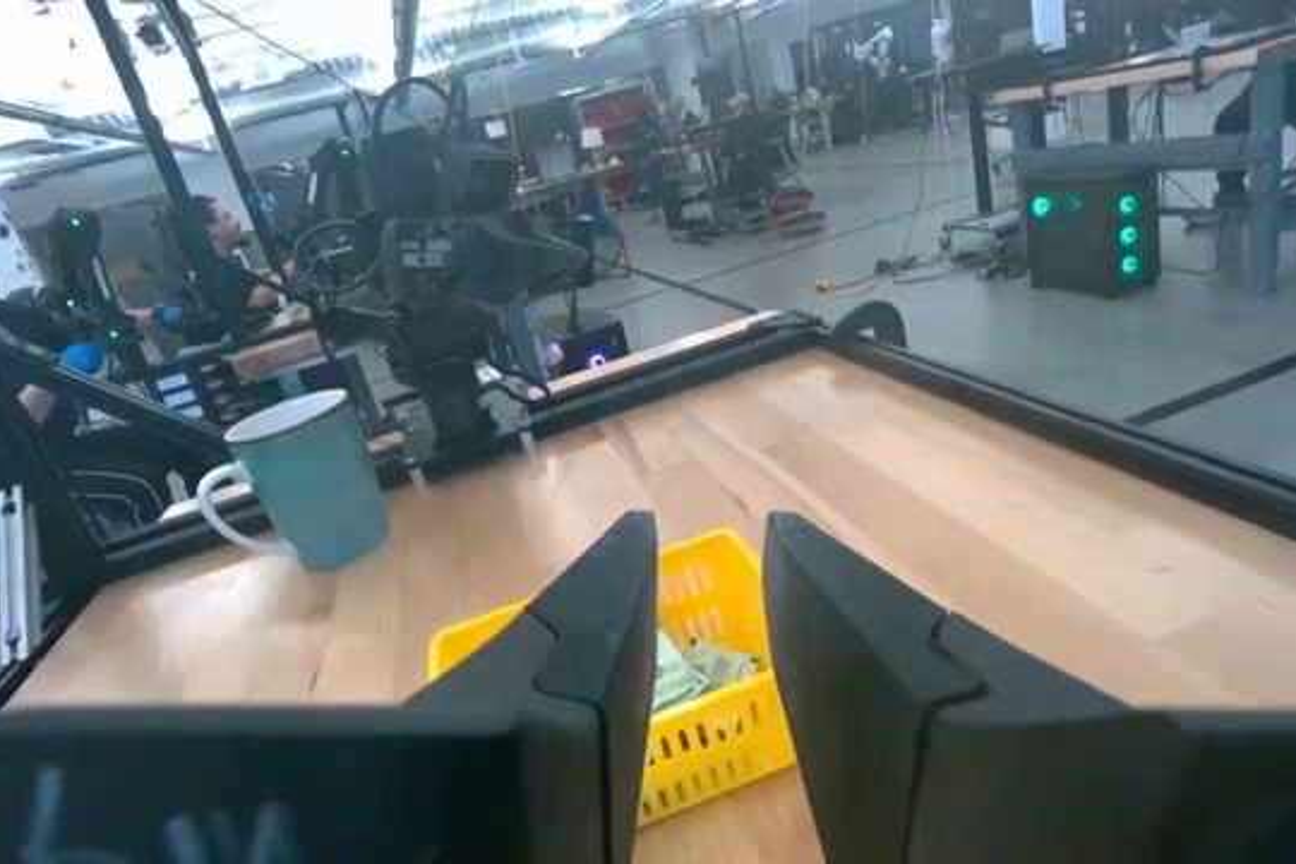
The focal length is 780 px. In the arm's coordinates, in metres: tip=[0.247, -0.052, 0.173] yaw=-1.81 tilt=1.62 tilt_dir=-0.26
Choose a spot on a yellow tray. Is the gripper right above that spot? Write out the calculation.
Yellow tray: at (721, 740)
Spot straight below the gripper: below the image
Error right in the image ≈ -0.019 m
Error up in the image ≈ 0.140 m
Image right, in the arm's axes = (cos(yaw), sin(yaw)) = (cos(-1.81), sin(-1.81)) = (-0.237, -0.972)
Image up, in the arm's axes = (-sin(yaw), cos(yaw)) = (0.972, -0.237)
Move = error right · image right + error up · image up = -0.019 · (-0.237, -0.972) + 0.140 · (0.972, -0.237) = (0.141, -0.015) m
Target = tip + move = (0.247, -0.052) + (0.141, -0.015) = (0.388, -0.067) m
Distance to move = √(0.141² + (-0.015)²) = 0.142 m
Lined up (within 0.02 m)? 0.142 ≥ 0.02, so no
